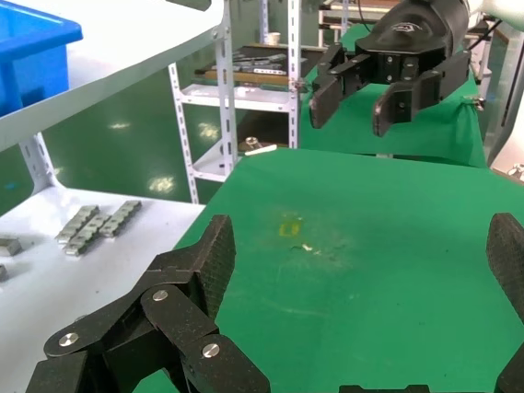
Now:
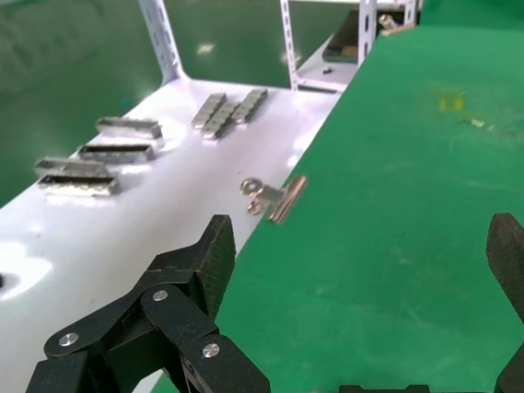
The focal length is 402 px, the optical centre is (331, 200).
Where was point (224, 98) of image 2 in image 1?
[95, 210]
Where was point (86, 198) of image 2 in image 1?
out of view
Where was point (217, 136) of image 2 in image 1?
[81, 252]
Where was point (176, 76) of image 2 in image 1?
[50, 185]
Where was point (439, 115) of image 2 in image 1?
[277, 240]
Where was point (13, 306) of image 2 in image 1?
out of view
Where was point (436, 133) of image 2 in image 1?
[269, 260]
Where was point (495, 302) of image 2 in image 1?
out of view
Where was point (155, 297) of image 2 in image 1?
on the gripper
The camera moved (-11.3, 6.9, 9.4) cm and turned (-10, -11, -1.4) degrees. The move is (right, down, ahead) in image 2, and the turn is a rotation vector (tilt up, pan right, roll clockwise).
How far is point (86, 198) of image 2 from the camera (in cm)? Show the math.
In image 1: out of view, so can't triangulate
Depth ≈ 64.6 cm
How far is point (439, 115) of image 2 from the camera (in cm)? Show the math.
In image 1: (277, 240)
Lens distortion: small
Corrected for the turn = (277, 240) rotated by (10, 11, 1.4) degrees = (355, 169)
Shift in x = 355 − 439 = -84 px
Pixels from centre = 355 − 331 = 24 px
Depth = (focal length × move right − pixels from centre × move ahead) / shift = (402 × (-11.3) − 24 × 9.4) / (-84) = (-4542.6 − 225.6) / (-84) = -4768.2 / (-84) = 56.8 cm
